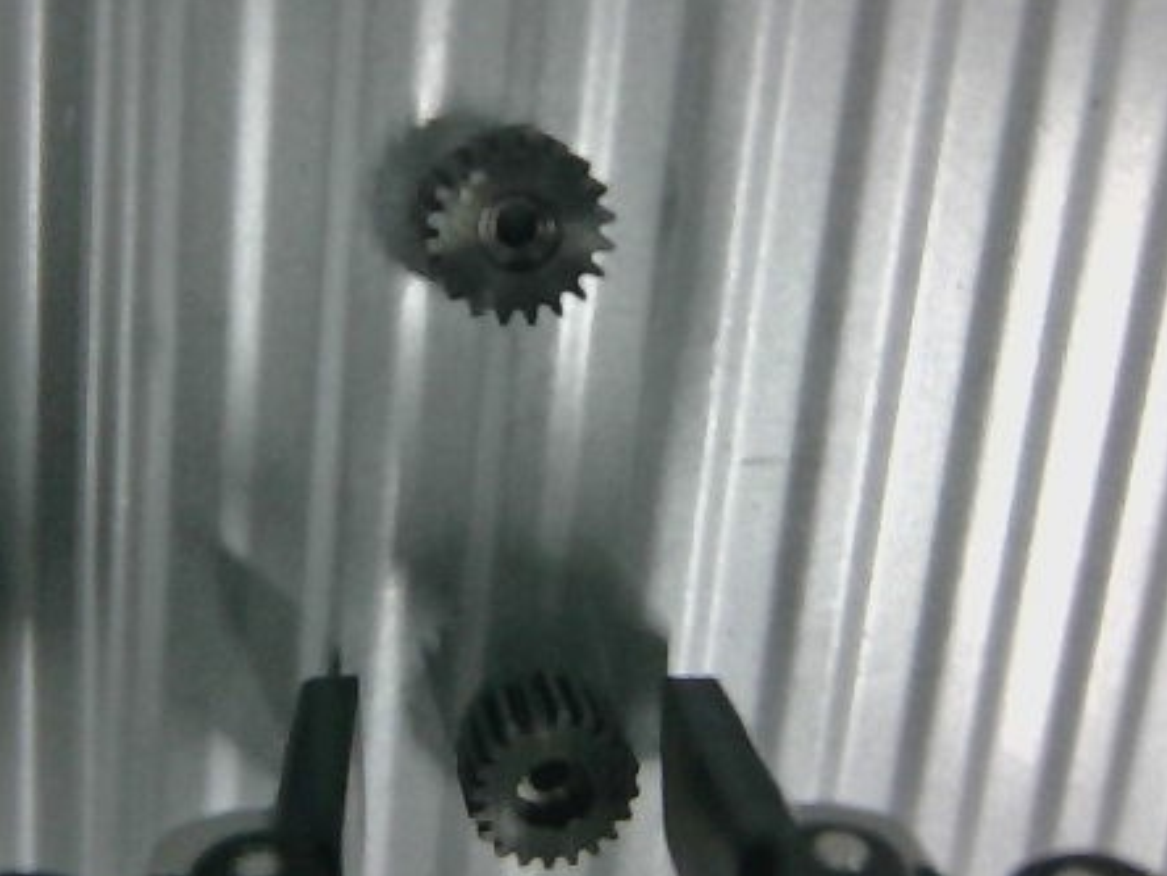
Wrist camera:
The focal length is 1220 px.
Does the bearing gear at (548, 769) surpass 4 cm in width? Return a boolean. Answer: False
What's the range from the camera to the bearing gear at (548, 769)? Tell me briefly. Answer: The depth of the bearing gear at (548, 769) is 15.3 cm.
